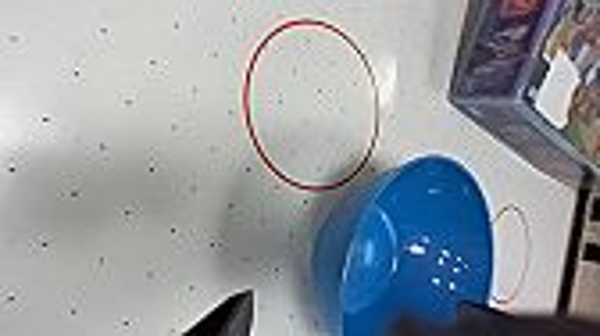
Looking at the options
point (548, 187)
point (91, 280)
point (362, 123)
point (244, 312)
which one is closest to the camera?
point (244, 312)

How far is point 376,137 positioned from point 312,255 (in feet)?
0.361

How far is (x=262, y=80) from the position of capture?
8.23 inches

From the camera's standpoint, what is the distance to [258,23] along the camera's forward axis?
20.6 cm

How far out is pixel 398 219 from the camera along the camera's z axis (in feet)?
0.895

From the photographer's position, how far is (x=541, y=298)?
490mm

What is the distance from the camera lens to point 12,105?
14.2 centimetres

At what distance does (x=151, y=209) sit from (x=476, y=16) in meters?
0.361

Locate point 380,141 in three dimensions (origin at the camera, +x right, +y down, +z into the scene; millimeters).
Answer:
(68, -23, 272)

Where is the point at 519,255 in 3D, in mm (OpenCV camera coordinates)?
(306, 122, 451)

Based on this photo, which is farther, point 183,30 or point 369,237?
point 369,237

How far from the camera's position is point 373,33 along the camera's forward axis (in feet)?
0.864

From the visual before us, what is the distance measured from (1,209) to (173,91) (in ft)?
0.306

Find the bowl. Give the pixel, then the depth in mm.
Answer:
(405, 244), 276 mm

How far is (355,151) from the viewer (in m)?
0.256

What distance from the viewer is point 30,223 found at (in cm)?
14.7

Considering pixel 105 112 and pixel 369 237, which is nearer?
pixel 105 112

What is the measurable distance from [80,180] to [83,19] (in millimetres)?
77
